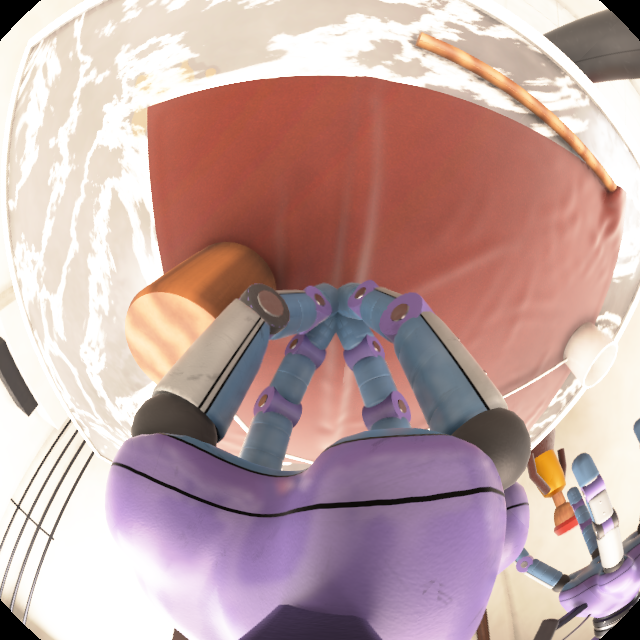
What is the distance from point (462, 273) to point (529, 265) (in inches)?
3.58

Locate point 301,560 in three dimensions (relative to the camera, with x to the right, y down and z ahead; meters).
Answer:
(-0.002, 0.030, 0.022)

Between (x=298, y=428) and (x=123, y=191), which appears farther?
(x=298, y=428)

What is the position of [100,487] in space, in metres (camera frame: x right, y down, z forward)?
(-1.719, 1.312, 1.159)

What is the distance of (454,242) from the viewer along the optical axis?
0.206 meters

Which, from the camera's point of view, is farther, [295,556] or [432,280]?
[432,280]

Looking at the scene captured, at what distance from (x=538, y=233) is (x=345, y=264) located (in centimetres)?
21.5

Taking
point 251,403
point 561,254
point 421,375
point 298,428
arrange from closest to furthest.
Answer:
point 421,375 → point 561,254 → point 251,403 → point 298,428

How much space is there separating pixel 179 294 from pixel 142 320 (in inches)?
1.53

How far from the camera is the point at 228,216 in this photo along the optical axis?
0.669 feet

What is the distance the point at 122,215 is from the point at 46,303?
280mm

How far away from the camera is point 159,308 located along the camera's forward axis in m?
0.131

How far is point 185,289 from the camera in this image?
129mm

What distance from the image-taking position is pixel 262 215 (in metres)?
0.203

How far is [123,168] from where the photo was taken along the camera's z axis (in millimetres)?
174

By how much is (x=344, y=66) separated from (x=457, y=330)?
0.919 ft

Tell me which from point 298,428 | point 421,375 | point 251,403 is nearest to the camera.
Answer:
point 421,375

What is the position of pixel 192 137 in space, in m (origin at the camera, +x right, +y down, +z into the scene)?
(-0.112, -0.161, 0.165)

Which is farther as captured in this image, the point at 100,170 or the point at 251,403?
the point at 251,403

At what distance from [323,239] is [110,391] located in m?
0.456

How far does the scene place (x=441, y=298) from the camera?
23.5 cm

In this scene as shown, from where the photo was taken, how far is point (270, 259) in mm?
223

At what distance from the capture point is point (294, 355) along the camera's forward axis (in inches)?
6.07
